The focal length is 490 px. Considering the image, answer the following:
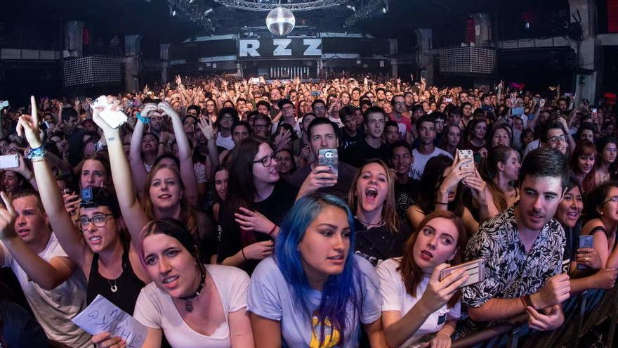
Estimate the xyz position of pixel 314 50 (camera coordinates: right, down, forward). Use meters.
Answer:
(0.27, -6.24, 24.91)

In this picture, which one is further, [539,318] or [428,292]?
[539,318]

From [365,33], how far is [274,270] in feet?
79.8

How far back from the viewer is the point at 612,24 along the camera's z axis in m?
11.1

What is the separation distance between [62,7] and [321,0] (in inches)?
327

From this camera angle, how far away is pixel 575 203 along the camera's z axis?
2.77 m

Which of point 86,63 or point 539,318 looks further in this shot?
point 86,63

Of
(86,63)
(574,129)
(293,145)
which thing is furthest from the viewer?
(86,63)

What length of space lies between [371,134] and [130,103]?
4133 millimetres

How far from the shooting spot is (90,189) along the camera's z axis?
87.8 inches

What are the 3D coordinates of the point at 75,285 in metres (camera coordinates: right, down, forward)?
(-1.11, 0.53, 2.34)

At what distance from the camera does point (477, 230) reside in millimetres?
2211

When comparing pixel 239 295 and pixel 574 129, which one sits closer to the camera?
pixel 239 295

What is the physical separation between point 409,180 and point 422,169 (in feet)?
1.67

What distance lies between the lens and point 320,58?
24656 millimetres

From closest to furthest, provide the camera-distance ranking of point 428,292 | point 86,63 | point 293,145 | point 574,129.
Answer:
point 428,292 → point 293,145 → point 574,129 → point 86,63

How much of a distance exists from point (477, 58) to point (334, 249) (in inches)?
542

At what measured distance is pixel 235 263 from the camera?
2.47 meters

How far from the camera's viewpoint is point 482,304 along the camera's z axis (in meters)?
2.07

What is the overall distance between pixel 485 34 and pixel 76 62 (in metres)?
11.8

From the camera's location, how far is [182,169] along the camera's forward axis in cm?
337

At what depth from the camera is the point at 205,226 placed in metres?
2.76

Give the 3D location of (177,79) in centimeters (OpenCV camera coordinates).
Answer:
(-302, -216, 1126)
